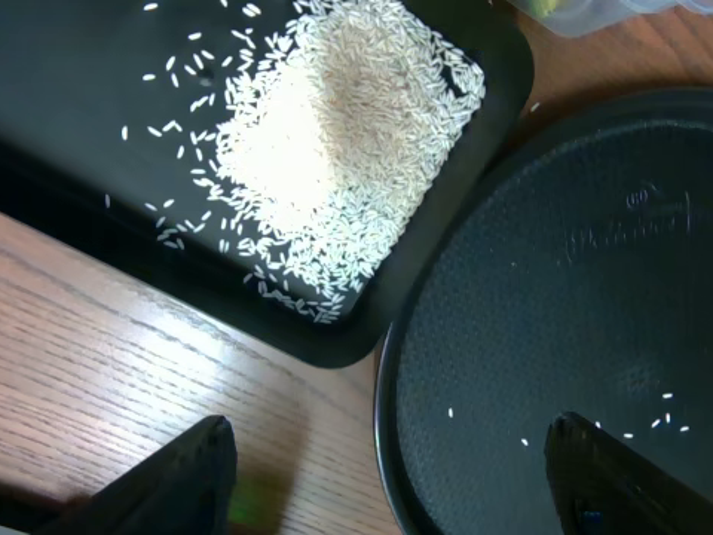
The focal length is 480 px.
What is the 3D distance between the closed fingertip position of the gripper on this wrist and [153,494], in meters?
0.044

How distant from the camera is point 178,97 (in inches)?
9.51

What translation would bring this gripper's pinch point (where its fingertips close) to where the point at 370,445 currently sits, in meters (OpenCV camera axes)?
(0.003, 0.076, 0.204)

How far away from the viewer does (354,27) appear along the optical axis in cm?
24.3

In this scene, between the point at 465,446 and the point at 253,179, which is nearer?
the point at 253,179

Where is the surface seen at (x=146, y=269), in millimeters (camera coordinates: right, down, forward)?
(-99, 1, 237)

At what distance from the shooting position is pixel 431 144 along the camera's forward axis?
0.259 m

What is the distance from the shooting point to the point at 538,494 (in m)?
0.315

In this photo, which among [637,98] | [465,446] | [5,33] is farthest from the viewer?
[465,446]

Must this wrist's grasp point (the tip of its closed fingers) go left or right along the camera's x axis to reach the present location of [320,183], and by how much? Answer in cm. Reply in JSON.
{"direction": "left", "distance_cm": 2.5}

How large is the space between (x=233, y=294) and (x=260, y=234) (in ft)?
0.115

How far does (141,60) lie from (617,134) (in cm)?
25.6

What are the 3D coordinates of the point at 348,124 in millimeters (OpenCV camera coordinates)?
(-4, -74, 252)

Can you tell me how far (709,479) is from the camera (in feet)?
1.081

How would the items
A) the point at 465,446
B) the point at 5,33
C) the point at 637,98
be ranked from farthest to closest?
the point at 465,446 → the point at 637,98 → the point at 5,33

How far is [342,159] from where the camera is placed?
0.255 metres

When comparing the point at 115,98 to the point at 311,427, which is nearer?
the point at 115,98

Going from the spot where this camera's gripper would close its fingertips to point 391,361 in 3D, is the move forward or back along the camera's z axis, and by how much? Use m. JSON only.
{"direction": "forward", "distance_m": 0.181}

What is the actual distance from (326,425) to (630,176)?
0.236m

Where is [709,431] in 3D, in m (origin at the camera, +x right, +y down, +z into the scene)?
(0.251, 0.117, 0.322)

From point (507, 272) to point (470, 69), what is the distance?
116mm

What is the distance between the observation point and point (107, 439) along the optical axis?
276mm

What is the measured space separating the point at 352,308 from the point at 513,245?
0.100 m

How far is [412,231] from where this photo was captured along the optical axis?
0.869ft

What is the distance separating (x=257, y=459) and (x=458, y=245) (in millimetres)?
173

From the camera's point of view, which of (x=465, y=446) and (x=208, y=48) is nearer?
(x=208, y=48)

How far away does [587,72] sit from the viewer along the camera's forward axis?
26.6 cm
